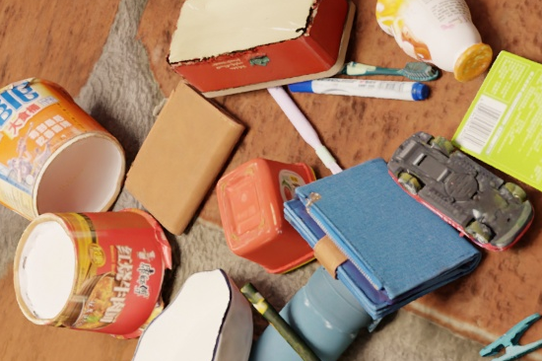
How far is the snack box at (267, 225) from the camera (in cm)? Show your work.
Edge pixels: (270, 159), (270, 273)
Real size across the line of sight: about 10.1 cm
Apparent size = 273 - 159 = 114 px
Focal length: about 900 px
Depth = focal length * real size / apparent size = 900 * 10.1 / 114 = 79.7 cm
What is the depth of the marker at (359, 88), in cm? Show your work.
Edge pixels: (288, 85), (429, 94)
Real size across the line of sight: about 12.6 cm
Apparent size = sqrt((429 - 288)^2 + (94 - 85)^2) = 141 px
Depth = focal length * real size / apparent size = 900 * 12.6 / 141 = 80.4 cm
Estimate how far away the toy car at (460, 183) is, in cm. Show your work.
Edge pixels: (399, 146), (524, 232)
Real size across the line of sight: about 11.8 cm
Apparent size = sqrt((524 - 399)^2 + (232 - 146)^2) = 152 px
Depth = focal length * real size / apparent size = 900 * 11.8 / 152 = 69.9 cm
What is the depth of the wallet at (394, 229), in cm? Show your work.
Edge pixels: (328, 176), (430, 292)
Real size across the line of sight: about 12.4 cm
Apparent size = sqrt((430 - 328)^2 + (292 - 176)^2) = 154 px
Depth = focal length * real size / apparent size = 900 * 12.4 / 154 = 72.5 cm
